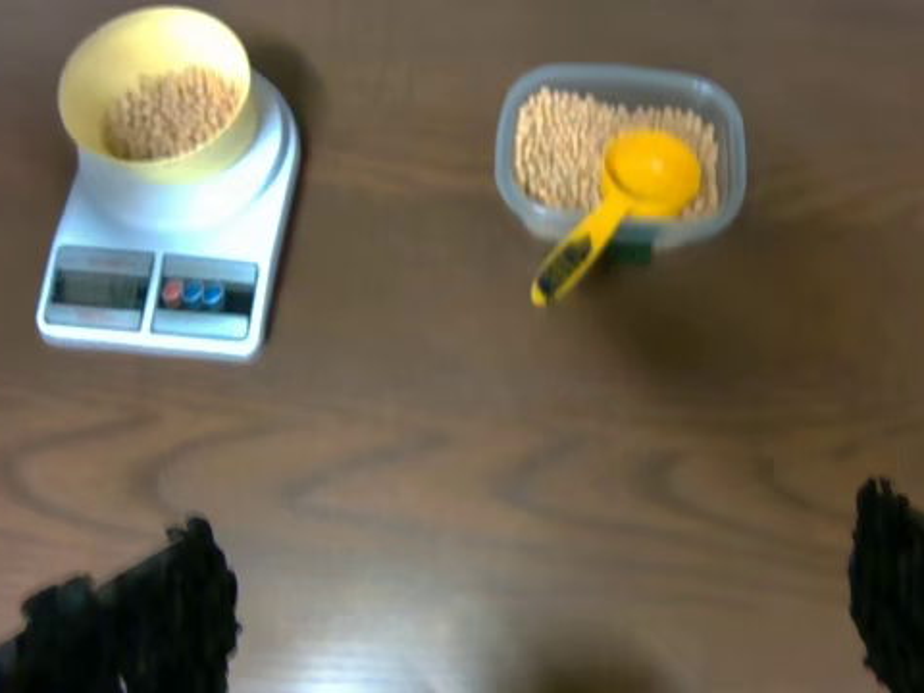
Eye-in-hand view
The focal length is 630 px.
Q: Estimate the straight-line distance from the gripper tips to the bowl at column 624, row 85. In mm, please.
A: 393 mm
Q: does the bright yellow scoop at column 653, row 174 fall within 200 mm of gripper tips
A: No
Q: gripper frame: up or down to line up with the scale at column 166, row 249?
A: Down
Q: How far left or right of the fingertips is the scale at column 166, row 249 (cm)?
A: 24.7 cm to the left
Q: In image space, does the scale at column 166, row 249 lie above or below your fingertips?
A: Above
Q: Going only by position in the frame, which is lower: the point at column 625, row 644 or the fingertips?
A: The point at column 625, row 644
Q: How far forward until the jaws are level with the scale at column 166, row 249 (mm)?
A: 342 mm
